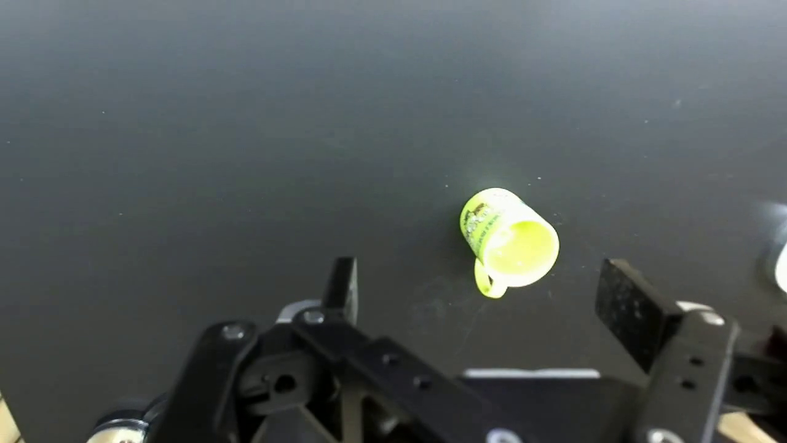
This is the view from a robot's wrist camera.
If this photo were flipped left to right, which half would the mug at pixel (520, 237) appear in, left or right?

left

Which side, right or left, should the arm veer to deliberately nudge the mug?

right

